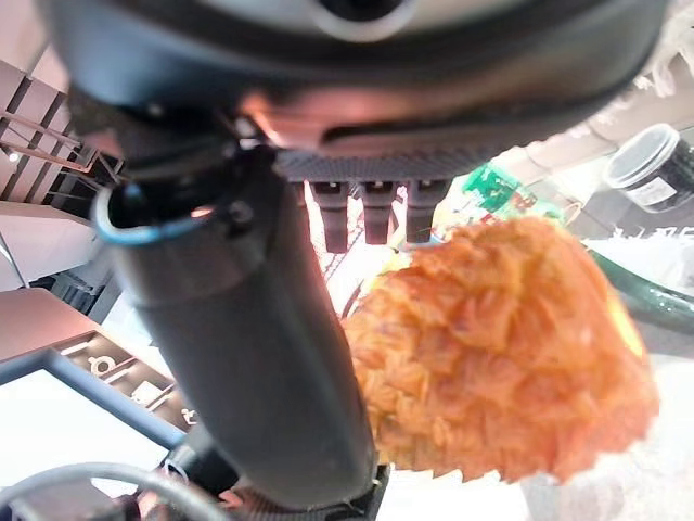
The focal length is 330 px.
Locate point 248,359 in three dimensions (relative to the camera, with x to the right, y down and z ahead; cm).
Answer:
(-2.1, 1.9, 7.0)

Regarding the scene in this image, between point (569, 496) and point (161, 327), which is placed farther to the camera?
point (569, 496)

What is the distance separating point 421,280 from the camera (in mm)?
134

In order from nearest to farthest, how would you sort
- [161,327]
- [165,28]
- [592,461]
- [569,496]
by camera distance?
[165,28] → [161,327] → [592,461] → [569,496]

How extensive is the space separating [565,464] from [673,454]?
0.214m

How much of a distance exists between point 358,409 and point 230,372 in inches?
1.61

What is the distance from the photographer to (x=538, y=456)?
113mm

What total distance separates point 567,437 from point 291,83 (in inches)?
5.31

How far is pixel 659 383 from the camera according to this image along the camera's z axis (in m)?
0.272

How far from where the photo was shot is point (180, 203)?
0.056 metres

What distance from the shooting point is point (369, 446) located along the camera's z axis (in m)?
0.104

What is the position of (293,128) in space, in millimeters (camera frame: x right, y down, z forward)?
(-8, -23, 53)

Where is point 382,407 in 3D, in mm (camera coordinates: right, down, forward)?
(14, 53, 127)

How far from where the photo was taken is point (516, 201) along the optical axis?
0.425 metres

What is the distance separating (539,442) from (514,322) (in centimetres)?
4.1

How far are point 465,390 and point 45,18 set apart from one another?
0.147 meters

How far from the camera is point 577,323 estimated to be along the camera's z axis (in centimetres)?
11.2

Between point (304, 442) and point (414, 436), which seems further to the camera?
point (414, 436)

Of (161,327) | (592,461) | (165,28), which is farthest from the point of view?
(592,461)

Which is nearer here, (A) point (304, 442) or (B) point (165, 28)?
(B) point (165, 28)

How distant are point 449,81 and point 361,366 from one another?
0.104 metres

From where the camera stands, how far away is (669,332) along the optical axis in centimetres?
29.7

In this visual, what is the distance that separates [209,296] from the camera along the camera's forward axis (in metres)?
0.061
